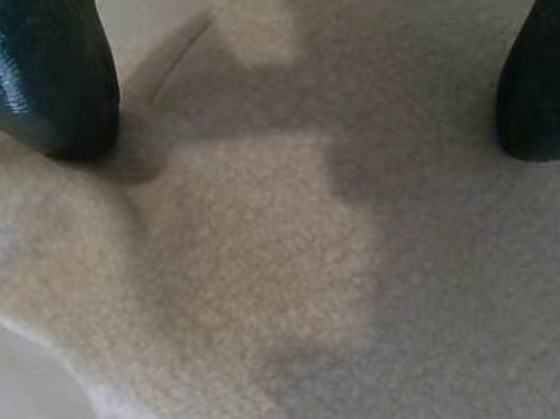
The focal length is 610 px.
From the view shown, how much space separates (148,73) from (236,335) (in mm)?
46

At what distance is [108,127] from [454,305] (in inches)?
2.33

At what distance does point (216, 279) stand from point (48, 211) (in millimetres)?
26

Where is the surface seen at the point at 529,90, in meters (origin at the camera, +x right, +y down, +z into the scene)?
(0.034, -0.017, 0.086)

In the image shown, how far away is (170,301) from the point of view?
0.294 ft

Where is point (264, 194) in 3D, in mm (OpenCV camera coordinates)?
(-2, -2, 97)

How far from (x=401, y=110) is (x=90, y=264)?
0.054 metres

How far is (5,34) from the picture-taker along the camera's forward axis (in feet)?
0.213

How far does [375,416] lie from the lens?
92 mm

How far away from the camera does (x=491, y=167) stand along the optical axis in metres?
0.101

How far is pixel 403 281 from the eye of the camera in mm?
96

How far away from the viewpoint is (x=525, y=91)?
0.087 metres

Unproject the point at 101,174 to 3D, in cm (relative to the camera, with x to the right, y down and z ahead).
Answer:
(-2.7, -0.5, 9.4)

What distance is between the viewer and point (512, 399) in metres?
0.096

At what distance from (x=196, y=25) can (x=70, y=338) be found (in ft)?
0.187

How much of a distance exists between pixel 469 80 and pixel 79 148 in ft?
0.206

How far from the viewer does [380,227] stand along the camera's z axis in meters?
0.097

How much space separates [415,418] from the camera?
9.3 cm
